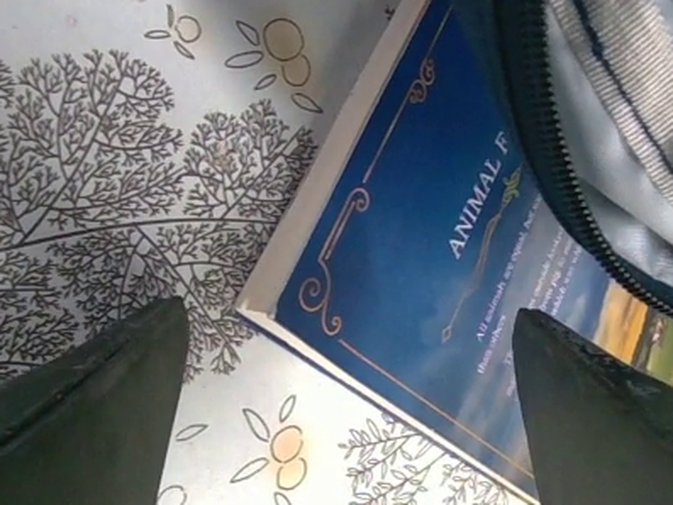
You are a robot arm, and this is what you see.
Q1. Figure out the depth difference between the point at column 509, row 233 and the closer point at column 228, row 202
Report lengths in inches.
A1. 2.0

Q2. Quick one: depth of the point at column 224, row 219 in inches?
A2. 6.3

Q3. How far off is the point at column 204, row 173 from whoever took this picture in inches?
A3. 6.2

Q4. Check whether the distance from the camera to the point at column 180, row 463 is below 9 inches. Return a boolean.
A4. true

